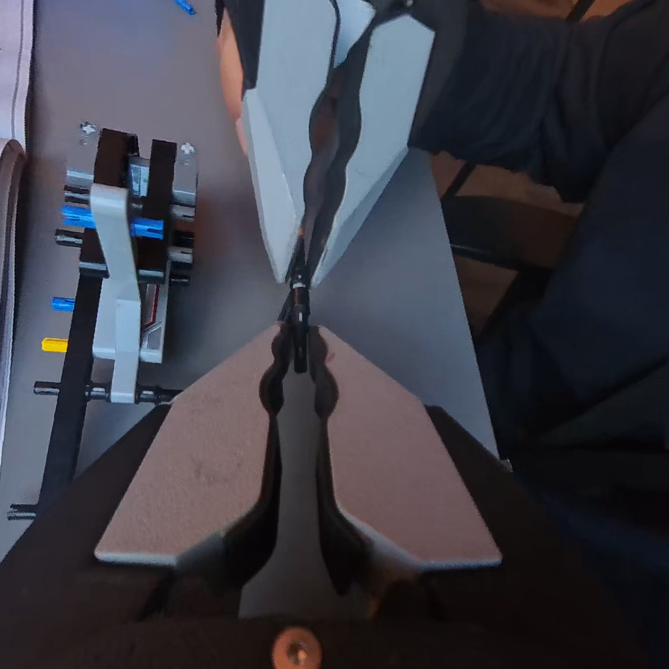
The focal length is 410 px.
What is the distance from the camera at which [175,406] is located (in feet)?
0.299

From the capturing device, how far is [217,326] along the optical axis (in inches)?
7.40

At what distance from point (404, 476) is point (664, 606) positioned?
177 millimetres

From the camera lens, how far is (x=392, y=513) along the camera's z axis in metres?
0.070

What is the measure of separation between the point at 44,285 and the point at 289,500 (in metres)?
0.137

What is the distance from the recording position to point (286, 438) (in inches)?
6.72

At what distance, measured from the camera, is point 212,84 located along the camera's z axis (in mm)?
285

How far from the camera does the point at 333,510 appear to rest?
0.070 metres

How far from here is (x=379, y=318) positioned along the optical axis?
8.83 inches

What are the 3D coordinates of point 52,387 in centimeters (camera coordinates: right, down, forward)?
(-9.7, 1.9, 13.2)

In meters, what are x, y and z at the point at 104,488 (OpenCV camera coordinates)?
(-0.042, 0.028, 0.070)

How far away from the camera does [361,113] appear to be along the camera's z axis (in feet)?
0.512

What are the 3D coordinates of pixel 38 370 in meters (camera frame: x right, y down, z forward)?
(-0.115, 0.015, 0.150)

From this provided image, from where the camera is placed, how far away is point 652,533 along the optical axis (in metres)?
0.183

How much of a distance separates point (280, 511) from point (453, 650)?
115mm

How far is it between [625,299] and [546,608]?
0.221 metres
